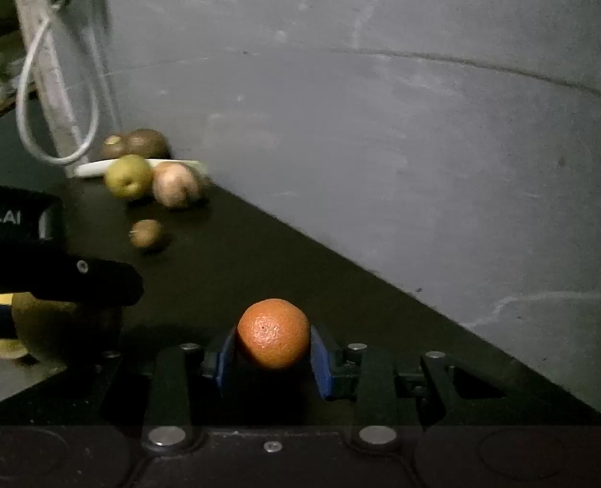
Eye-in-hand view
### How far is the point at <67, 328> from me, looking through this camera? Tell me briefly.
The depth of the point at <67, 328> is 0.134 m.

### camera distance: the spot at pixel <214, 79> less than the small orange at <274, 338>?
No.

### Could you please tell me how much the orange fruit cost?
I'm sorry, but I can't tell its price from the photo.

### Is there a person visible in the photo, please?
No, there isn't.

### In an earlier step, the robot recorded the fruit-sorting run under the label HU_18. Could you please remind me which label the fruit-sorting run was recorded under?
The run was recorded under the label HU_18.

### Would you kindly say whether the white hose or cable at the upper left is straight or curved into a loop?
It is curved into a loop.

